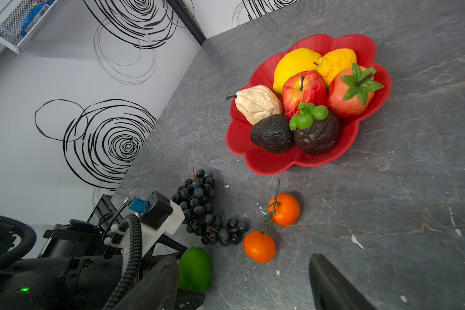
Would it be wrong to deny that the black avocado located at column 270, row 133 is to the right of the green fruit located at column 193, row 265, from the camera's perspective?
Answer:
yes
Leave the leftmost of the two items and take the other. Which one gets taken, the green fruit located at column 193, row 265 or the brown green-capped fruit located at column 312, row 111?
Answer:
the brown green-capped fruit
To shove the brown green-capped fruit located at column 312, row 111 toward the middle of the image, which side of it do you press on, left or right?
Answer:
right
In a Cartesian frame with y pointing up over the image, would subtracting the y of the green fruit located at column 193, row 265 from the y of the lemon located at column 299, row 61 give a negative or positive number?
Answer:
positive
